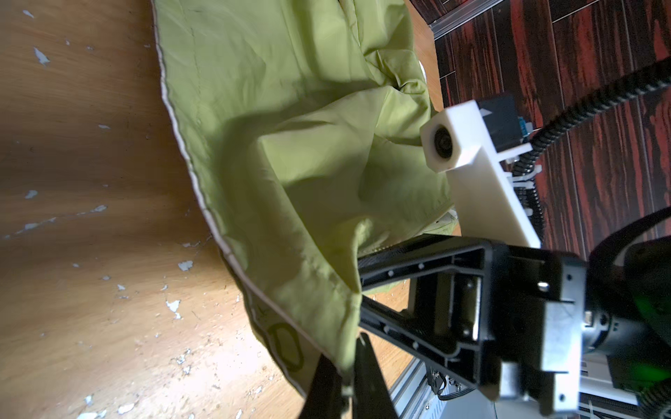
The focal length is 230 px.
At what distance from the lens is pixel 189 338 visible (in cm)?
16.4

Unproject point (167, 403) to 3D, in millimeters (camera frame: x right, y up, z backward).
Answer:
(-116, -114, -151)

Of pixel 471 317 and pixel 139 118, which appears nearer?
pixel 471 317

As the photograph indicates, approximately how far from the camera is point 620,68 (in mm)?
510

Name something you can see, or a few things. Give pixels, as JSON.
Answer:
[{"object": "fabric", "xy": [290, 145]}]

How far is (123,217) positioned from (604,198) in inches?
32.88

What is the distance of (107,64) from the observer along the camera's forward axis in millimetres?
147

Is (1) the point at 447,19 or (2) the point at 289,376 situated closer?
(2) the point at 289,376

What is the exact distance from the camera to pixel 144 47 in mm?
162

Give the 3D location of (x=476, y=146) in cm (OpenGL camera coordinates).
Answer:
(7.2, 3.5, -13.0)

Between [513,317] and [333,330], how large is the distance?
84mm

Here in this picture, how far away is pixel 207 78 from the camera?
0.578 feet

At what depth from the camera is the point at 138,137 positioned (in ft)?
0.51

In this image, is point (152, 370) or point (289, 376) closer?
point (289, 376)

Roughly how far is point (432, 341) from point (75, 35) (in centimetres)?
25.5

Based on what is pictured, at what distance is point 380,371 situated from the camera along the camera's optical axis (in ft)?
0.24

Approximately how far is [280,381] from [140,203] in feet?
0.58

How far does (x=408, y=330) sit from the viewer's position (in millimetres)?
114
